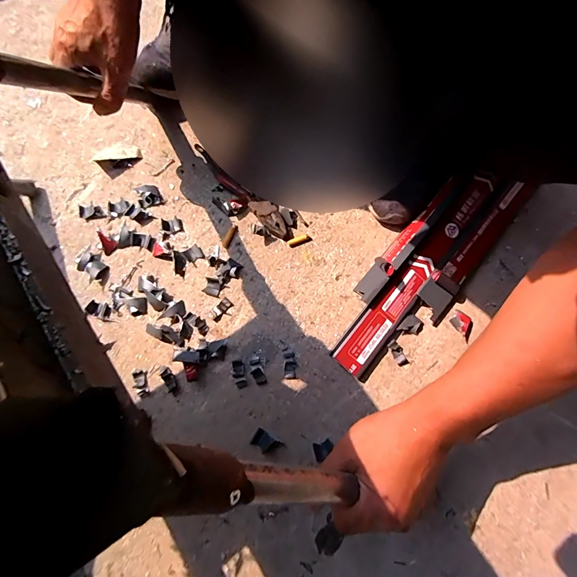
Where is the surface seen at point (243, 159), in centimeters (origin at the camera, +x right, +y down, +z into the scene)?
(-7.2, -20.9, 57.6)

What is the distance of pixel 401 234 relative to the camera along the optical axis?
1.654 feet

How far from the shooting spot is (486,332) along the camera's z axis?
0.287m

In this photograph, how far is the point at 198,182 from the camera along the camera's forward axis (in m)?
0.557

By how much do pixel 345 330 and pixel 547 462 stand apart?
0.296 metres

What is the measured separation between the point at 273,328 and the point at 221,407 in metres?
0.123

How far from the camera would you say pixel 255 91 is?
56.3 cm

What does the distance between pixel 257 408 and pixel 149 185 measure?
36.6 cm

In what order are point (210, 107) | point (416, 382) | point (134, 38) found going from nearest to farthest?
point (134, 38)
point (416, 382)
point (210, 107)

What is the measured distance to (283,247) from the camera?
0.525 meters

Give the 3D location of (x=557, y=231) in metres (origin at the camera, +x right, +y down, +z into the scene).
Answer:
(0.376, -0.080, 0.482)

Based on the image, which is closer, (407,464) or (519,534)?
(407,464)

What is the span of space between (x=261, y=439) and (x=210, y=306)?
190 millimetres

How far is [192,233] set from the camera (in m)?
0.536

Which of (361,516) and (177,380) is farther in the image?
(177,380)

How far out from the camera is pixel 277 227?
1.695 ft

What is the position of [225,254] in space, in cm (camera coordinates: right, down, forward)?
(-9.3, -5.0, 52.6)

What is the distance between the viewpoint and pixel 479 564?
40.2 centimetres

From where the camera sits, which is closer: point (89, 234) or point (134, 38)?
point (134, 38)

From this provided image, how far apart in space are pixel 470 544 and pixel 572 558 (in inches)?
4.49

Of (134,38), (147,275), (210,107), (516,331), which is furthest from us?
(210,107)

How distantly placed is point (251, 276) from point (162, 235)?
0.147m

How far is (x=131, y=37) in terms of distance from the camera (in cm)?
38.2
